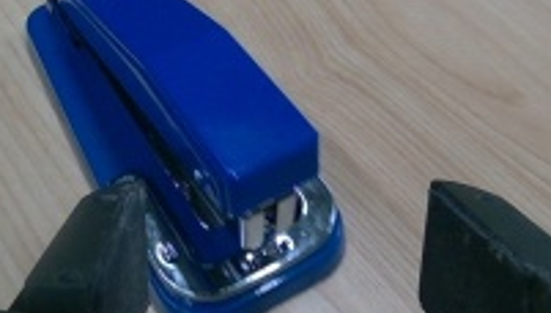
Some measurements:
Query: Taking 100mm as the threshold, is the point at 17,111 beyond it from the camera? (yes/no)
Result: yes
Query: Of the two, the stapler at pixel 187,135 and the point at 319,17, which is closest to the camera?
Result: The stapler at pixel 187,135 is the nearer one.
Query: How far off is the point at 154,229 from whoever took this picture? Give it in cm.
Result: Roughly 16.1cm from the viewpoint.
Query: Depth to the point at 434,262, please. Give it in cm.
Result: Around 9.9cm.
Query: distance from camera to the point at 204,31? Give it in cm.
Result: Around 14.5cm.
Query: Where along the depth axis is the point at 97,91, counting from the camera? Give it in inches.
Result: 7.3in, roughly.
